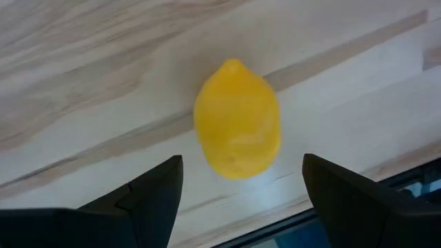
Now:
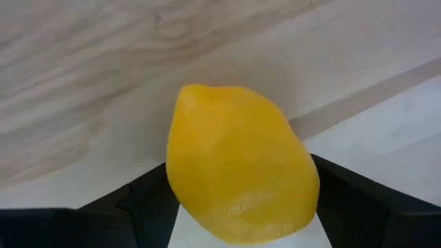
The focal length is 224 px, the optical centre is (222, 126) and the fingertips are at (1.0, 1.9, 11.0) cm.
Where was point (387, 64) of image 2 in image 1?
[361, 25]
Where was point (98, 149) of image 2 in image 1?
[149, 82]
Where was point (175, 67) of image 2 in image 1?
[209, 19]
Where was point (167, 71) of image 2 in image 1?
[203, 22]
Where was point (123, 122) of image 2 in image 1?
[169, 61]
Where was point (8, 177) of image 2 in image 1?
[78, 103]
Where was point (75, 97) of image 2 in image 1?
[135, 39]
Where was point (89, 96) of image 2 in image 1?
[146, 38]
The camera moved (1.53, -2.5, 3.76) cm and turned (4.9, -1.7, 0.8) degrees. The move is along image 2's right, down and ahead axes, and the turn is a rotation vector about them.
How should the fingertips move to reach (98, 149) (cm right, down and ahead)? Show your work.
Same point in image 1: (149, 82)
Lens distortion: small
With the camera's turn undone = (149, 82) rotated by (-4.9, 1.7, -0.8) degrees = (157, 103)
Disparity in x = 157 − 98 = 59 px
Pixels from centre = 157 − 222 = -65 px
Depth = (focal length × move right − pixels from centre × move ahead) ÷ disparity = (224 × 1.53 − (-65) × 3.76) ÷ 59 = (342.72 − (-244.4)) ÷ 59 = 587.12 ÷ 59 = 10.0 cm
Right of the camera = (x − centre x) × depth ÷ focal length = (98 − 222) × 10.0 ÷ 224 = -5.5 cm
Down from the camera = (y − centre y) × depth ÷ focal length = (149 − 126) × 10.0 ÷ 224 = 1.0 cm
From the fingertips = (right, down, depth) − fingertips = (-5.5, 1.0, 10.0) − (1.0, 1.9, 11.0) = (-6.5, -0.9, -1.0) cm
Between the fingers? no
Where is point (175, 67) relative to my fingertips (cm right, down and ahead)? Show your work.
Same point in image 1: (209, 19)
Lens distortion: small
With the camera's turn undone = (209, 19) rotated by (-4.9, 1.7, -0.8) degrees = (215, 42)
Disparity in x = 215 − 175 = 40 px
Pixels from centre = 215 − 222 = -7 px
Depth = (focal length × move right − pixels from centre × move ahead) ÷ disparity = (224 × 1.53 − (-7) × 3.76) ÷ 40 = (342.72 − (-26.32)) ÷ 40 = 369.04 ÷ 40 = 9.2 cm
Right of the camera = (x − centre x) × depth ÷ focal length = (175 − 222) × 9.2 ÷ 224 = -1.9 cm
Down from the camera = (y − centre y) × depth ÷ focal length = (67 − 126) × 9.2 ÷ 224 = -2.4 cm
From the fingertips = (right, down, depth) − fingertips = (-1.9, -2.4, 9.2) − (1.0, 1.9, 11.0) = (-2.9, -4.3, -1.8) cm
Between the fingers? no
